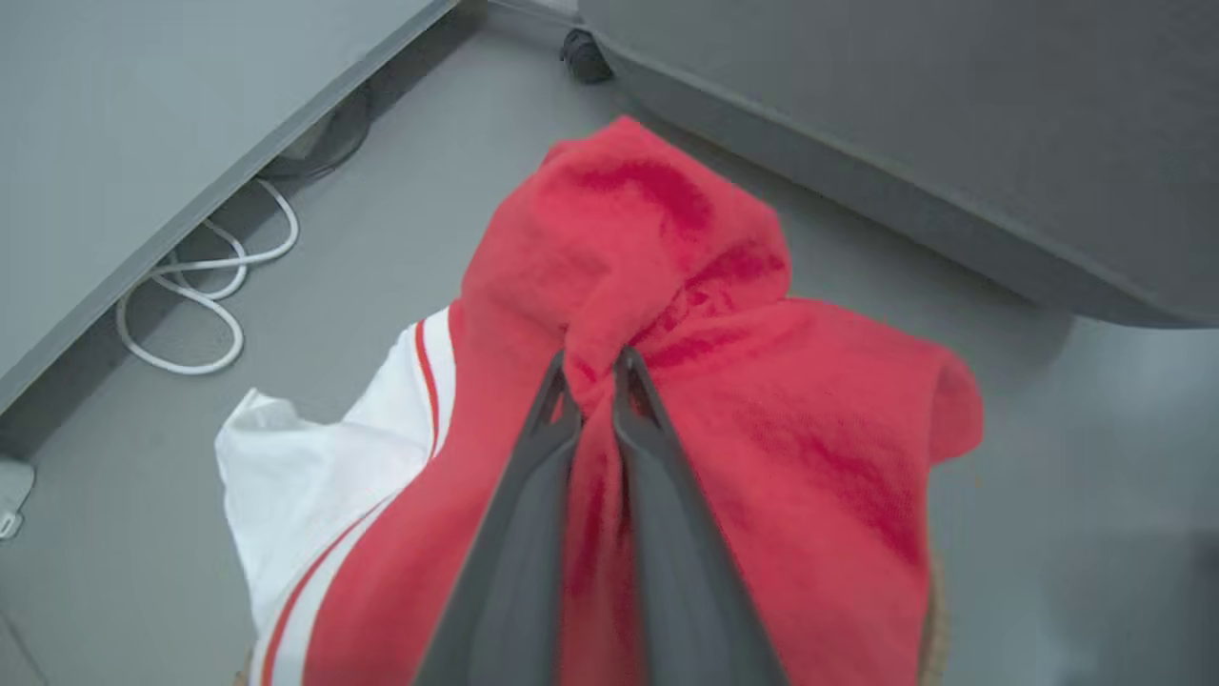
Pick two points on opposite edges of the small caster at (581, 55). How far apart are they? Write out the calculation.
Physical size ≈ 6.9 cm
Opposite edges: (568, 32), (596, 82)
Size in the image = √((596 - 568)² + (82 - 32)²) = 57 px
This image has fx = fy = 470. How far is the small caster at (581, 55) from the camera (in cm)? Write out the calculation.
Distance from the camera = focal length · physical size / size in the image = 470 · 6.9 / 57 = 56.9 cm
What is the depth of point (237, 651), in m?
0.32
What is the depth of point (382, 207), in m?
0.48
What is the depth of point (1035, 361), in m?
0.38
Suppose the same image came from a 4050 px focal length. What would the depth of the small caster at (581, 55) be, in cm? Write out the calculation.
Distance from the camera = focal length · physical size / size in the image = 4050 · 6.9 / 57 = 490.3 cm
